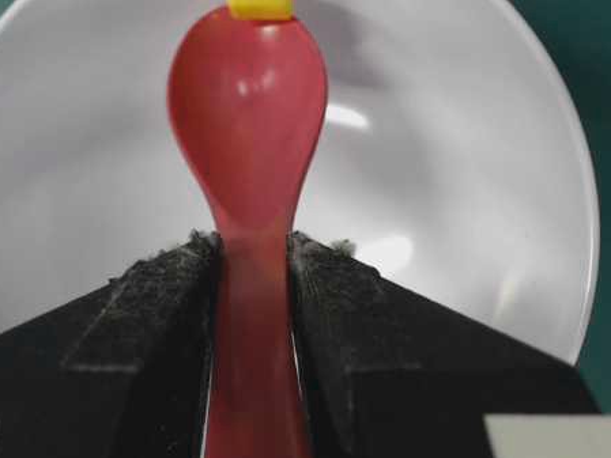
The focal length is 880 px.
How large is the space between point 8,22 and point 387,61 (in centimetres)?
9.7

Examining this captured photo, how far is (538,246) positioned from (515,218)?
11mm

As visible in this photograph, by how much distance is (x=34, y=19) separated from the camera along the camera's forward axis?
21.1cm

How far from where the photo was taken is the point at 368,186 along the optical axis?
25.4 centimetres

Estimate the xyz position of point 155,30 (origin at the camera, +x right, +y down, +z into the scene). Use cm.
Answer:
(-3.9, -5.2, 23.0)

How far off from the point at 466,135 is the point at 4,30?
0.385 feet

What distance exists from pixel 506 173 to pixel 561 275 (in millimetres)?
32

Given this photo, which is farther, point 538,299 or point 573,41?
point 573,41

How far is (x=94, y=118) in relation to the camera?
0.231 m

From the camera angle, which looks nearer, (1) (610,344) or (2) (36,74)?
(2) (36,74)

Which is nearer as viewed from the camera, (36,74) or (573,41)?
(36,74)

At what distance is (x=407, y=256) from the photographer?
250 mm

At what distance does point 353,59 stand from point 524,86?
0.054 metres

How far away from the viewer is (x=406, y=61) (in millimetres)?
234

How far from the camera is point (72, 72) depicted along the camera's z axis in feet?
0.731

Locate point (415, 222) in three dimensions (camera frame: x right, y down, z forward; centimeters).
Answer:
(3.1, -0.2, 25.0)

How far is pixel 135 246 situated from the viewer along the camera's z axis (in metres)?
0.248

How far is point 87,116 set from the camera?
229 millimetres

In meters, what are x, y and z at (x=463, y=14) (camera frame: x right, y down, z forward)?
(0.037, -0.051, 0.211)

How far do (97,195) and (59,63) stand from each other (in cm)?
3.7

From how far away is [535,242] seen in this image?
213mm
